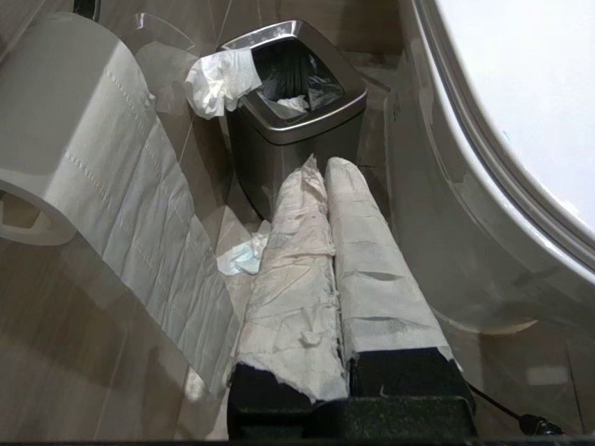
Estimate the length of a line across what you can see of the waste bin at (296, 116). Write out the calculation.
Physical size ≈ 22.8 cm
Endpoints: (229, 131), (365, 102)
Size in the image = √((365 - 229)² + (131 - 102)²) = 139 px
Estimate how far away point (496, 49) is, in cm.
45.0
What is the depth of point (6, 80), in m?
0.217
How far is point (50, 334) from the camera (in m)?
0.370
